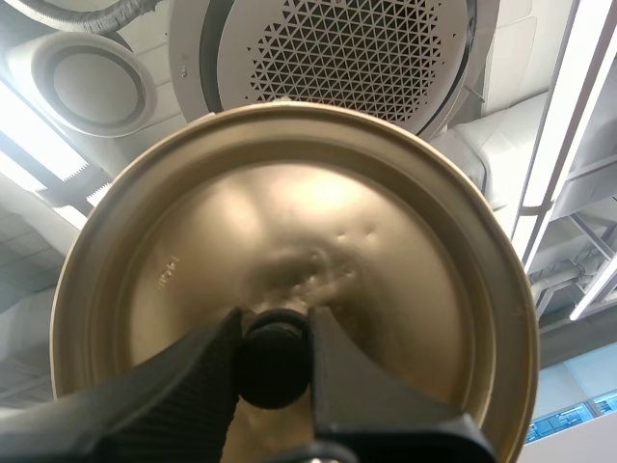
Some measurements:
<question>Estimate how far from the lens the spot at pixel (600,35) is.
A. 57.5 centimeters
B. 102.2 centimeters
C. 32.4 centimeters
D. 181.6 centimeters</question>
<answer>B</answer>
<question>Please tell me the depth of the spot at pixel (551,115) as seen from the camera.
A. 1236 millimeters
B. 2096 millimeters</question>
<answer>A</answer>
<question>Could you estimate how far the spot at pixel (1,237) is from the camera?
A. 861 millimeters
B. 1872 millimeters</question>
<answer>B</answer>
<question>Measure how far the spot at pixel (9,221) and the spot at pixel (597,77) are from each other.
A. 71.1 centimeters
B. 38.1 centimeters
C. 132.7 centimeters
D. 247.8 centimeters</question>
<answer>D</answer>
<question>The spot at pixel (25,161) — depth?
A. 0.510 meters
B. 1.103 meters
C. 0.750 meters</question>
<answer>B</answer>
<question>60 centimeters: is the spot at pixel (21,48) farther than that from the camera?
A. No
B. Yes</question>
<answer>B</answer>
